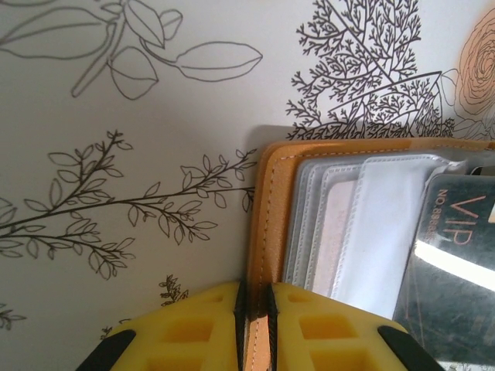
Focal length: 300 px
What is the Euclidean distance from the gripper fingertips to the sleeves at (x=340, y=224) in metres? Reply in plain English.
About 0.034 m.
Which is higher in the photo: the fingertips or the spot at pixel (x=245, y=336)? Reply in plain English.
In the photo, the fingertips appear higher than the spot at pixel (x=245, y=336).
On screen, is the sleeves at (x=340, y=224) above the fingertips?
Yes.
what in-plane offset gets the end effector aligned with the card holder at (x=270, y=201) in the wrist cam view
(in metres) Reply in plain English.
Jog 0.004 m to the right and 0.032 m up.
